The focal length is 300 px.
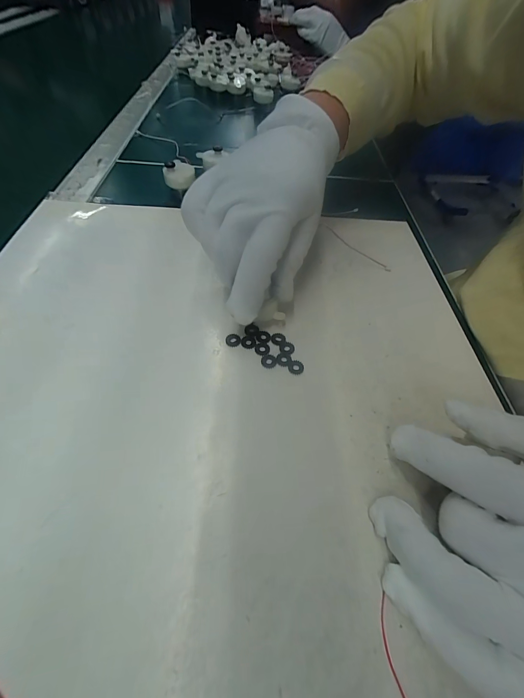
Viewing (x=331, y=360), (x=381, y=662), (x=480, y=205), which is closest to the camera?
(x=381, y=662)

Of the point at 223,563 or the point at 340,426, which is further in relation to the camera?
the point at 340,426

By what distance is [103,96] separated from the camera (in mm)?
1180

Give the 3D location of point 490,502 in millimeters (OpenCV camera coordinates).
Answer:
(99, 67, 130)

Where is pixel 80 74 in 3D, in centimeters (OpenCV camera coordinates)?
(-63.8, -96.4, 104.6)

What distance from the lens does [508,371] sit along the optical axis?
202mm

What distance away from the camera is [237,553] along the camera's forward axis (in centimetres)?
14.3

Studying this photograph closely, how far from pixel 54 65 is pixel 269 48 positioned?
80.0 centimetres

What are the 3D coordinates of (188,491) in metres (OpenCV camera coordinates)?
(-0.039, 0.075, 0.158)

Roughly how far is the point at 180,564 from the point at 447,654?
11.6 centimetres

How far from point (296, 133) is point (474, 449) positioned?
0.224 m

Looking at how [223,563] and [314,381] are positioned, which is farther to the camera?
[314,381]

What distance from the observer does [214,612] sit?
0.428 ft

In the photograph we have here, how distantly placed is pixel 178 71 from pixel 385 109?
517 mm

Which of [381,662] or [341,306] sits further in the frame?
[341,306]

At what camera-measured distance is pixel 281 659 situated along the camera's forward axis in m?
0.124

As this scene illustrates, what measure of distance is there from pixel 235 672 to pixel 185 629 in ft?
0.083

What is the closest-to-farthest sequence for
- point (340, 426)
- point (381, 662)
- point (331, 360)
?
point (381, 662), point (340, 426), point (331, 360)

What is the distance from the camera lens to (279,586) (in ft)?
0.447

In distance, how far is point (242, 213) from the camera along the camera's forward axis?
186 mm

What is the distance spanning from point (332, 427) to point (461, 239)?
191.7 centimetres

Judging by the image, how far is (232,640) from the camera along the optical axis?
0.126 m

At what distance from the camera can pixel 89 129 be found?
3.984 ft
